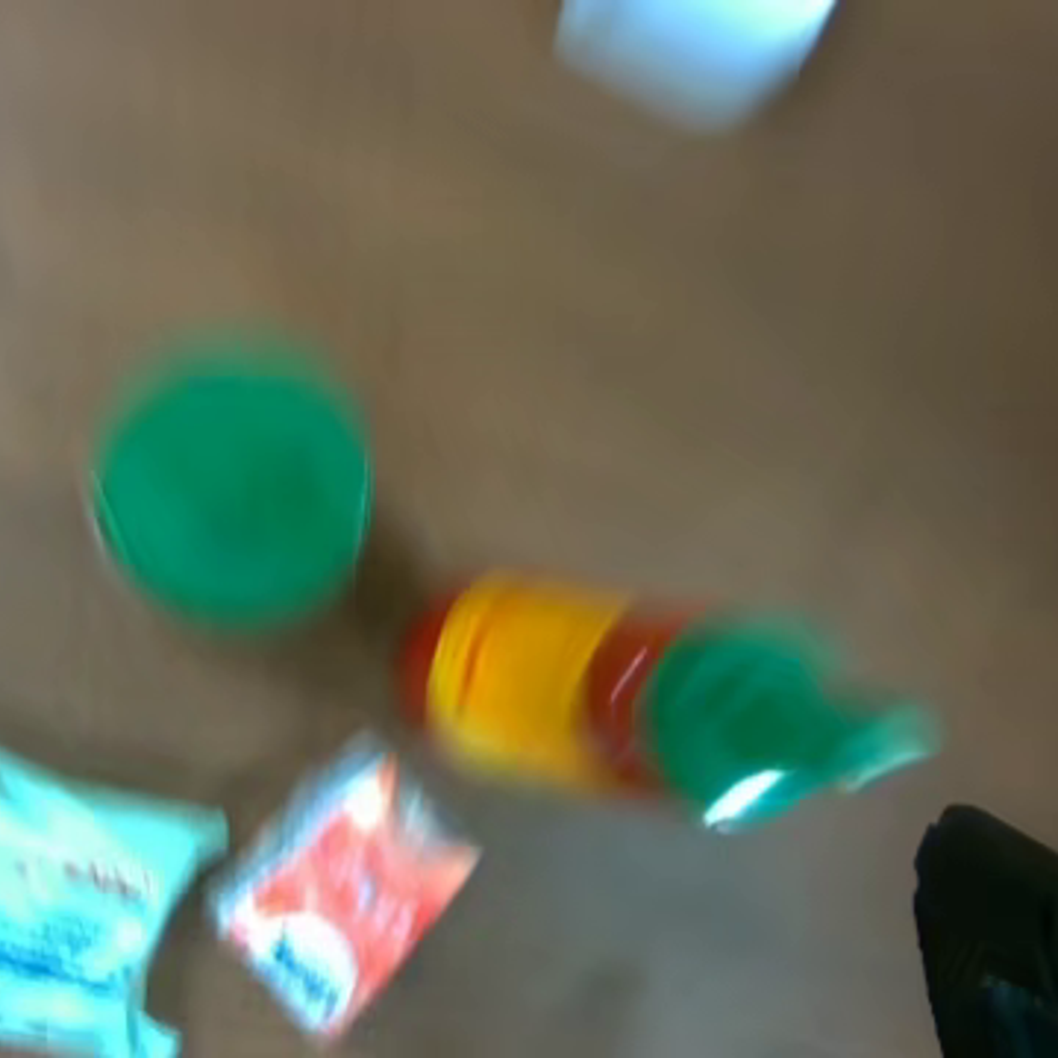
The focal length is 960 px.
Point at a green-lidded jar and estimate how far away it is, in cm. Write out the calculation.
Location: (230, 471)
Opposite edges: (92, 480), (371, 480)
Size in the image = 371 − 92 = 279 px
Real size ≈ 6.7 cm
Depth = focal length × real size / size in the image = 960 × 6.7 / 279 = 23.1 cm
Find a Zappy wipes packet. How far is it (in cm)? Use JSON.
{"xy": [42, 862], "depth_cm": 26.2}
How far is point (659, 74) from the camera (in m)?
0.371
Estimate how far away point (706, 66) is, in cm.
36.3
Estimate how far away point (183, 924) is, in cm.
29.9
